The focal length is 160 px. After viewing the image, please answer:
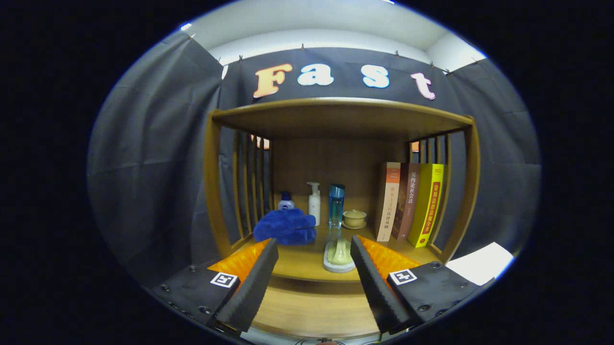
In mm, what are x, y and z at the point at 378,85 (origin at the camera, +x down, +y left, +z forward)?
(-756, -476, 837)

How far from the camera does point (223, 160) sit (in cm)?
95.4

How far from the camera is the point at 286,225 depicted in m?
0.43

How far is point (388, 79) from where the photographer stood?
0.82m

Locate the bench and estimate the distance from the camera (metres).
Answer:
(307,260), 0.348 metres

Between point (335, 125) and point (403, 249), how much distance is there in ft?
1.50

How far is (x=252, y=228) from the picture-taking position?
46.6 centimetres

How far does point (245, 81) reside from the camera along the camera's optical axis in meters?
0.95

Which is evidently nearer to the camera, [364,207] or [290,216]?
[290,216]

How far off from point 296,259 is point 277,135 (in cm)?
45.1

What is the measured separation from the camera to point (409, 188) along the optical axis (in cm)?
39.9

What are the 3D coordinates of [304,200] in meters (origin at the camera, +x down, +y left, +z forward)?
(0.101, 0.027, 0.633)

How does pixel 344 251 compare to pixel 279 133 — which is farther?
pixel 279 133

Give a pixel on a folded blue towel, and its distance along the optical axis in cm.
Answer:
(285, 227), 43.1 cm

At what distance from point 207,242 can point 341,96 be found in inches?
57.45

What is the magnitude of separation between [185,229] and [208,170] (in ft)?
2.59

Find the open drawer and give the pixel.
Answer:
[311,311]

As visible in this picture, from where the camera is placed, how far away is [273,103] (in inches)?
10.22

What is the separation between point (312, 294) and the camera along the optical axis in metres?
0.26

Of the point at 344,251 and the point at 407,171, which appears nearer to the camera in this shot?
the point at 344,251
